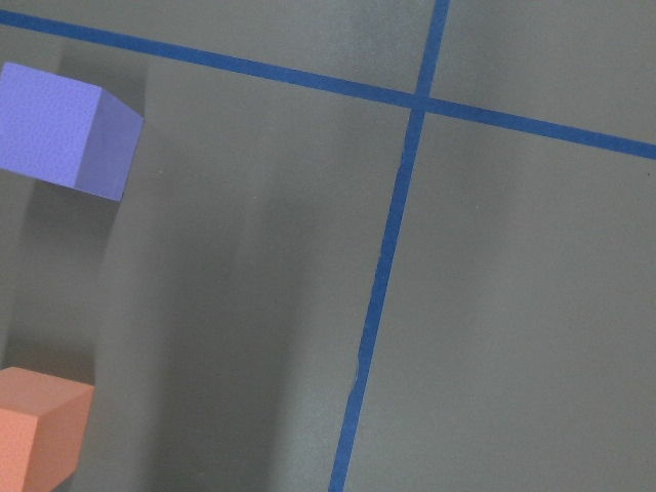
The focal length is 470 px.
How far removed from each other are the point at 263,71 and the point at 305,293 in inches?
6.22

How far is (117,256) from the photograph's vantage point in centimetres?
32.8

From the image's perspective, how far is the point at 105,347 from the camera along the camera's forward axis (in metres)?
0.327

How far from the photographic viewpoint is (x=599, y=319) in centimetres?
32.7

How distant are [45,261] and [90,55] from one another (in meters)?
0.147

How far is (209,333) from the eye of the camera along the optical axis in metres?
0.327

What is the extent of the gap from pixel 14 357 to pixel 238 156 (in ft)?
0.682

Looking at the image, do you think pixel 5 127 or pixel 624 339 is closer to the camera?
pixel 5 127

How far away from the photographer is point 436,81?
1.084ft

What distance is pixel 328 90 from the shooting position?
1.085 ft

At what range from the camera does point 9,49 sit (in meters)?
0.331

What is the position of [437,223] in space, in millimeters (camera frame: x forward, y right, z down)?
(329, 75, -14)

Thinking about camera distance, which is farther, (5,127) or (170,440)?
(170,440)

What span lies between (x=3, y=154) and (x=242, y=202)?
141mm

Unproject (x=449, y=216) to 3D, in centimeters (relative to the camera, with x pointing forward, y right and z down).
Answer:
(32.9, 8.3, -1.9)

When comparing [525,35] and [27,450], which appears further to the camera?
[525,35]

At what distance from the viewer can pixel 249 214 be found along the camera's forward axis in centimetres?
32.9

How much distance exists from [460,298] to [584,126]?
148 mm

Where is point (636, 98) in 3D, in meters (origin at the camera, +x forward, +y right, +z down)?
(0.330, 0.214, -0.102)

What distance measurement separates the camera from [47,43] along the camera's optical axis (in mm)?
331

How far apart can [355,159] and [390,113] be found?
4.0 cm
